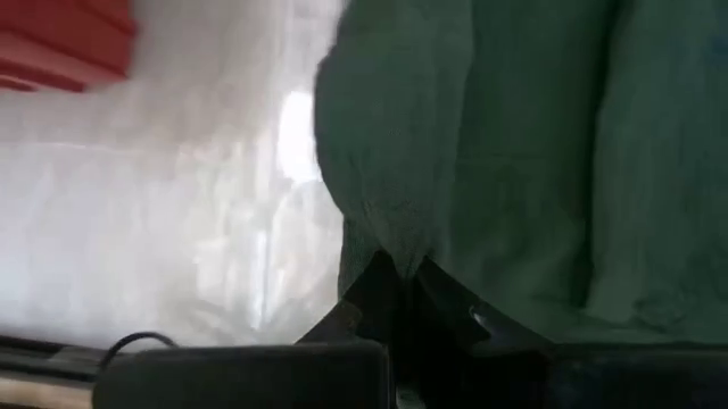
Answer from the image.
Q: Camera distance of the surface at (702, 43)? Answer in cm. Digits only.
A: 22.5
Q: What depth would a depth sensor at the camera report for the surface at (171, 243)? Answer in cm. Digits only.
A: 25.7
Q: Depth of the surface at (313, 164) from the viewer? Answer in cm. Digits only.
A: 25.0
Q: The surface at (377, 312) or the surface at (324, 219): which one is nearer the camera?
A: surface at (377, 312)
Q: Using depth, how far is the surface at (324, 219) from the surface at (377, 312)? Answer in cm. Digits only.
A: 18.8
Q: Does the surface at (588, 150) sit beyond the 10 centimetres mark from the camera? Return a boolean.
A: True
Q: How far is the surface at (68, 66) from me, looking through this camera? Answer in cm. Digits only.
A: 22.3
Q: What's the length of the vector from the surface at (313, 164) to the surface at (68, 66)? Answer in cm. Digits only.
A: 16.0
